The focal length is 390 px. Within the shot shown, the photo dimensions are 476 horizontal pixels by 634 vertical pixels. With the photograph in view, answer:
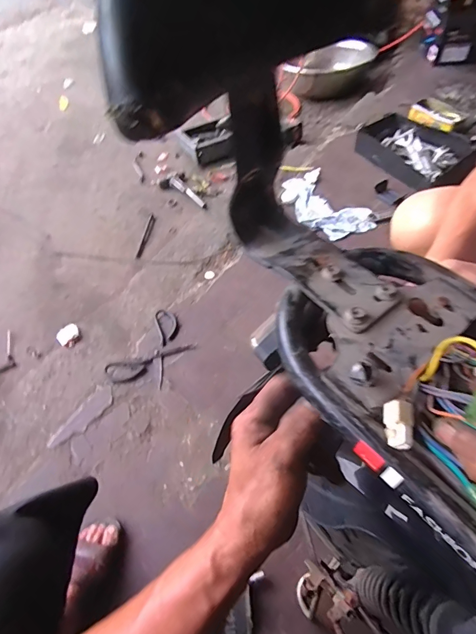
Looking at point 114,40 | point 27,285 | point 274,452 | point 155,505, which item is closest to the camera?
point 114,40

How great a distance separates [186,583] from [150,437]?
58.0cm

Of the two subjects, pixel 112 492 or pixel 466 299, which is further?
pixel 112 492

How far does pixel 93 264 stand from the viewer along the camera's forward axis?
4.047 ft

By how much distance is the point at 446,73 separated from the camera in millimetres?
1723

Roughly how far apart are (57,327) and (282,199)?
2.555 ft

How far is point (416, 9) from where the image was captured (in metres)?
1.94

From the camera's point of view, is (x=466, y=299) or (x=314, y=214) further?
(x=314, y=214)

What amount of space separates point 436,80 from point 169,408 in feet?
5.80

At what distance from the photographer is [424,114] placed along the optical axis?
144.9 cm

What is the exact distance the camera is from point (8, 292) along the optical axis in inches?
43.83

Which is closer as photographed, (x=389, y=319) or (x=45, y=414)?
(x=389, y=319)

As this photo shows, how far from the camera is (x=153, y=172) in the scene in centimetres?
153.3

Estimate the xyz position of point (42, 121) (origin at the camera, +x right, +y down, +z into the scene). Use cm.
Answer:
(-104.2, -104.0, 206.2)

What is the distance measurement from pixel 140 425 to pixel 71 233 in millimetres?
847

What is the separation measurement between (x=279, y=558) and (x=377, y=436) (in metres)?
0.55

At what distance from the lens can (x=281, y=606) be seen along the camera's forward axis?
63.0 cm

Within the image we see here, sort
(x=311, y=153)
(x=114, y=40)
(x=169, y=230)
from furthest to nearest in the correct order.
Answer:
(x=311, y=153), (x=169, y=230), (x=114, y=40)

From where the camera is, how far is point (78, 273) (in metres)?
1.21

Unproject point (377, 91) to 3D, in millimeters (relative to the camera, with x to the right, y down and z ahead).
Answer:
(579, -940, 1667)

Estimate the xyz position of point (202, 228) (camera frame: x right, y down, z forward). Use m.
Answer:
(-0.113, -0.276, 1.221)

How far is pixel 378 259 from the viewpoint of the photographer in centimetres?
31.1

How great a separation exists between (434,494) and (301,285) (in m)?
0.15
